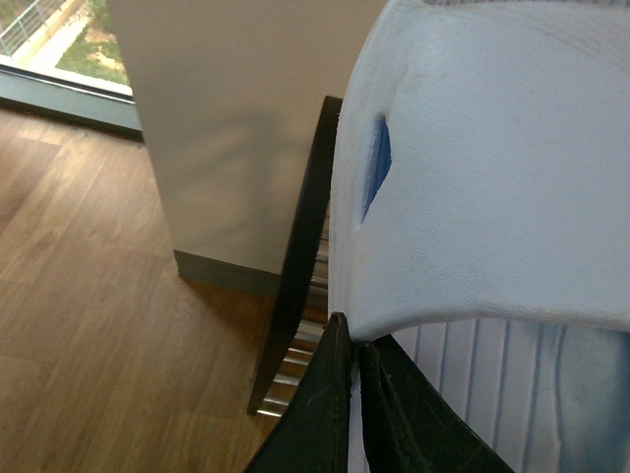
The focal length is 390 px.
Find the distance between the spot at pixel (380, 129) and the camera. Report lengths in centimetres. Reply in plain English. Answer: It's 9.2 centimeters away.
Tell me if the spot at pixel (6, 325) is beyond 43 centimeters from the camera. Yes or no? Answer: Yes.
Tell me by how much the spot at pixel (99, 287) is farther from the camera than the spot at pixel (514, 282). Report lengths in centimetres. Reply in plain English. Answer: Roughly 71.0 centimeters.
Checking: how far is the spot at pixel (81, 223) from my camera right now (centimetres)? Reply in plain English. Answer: Close to 83.6 centimeters.
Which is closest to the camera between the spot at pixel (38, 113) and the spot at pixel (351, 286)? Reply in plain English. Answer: It's the spot at pixel (351, 286).
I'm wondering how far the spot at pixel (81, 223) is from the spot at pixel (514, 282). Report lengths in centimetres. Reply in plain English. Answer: roughly 93.9 centimeters
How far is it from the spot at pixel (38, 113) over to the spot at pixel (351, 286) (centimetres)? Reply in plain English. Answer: My estimate is 114.8 centimeters.
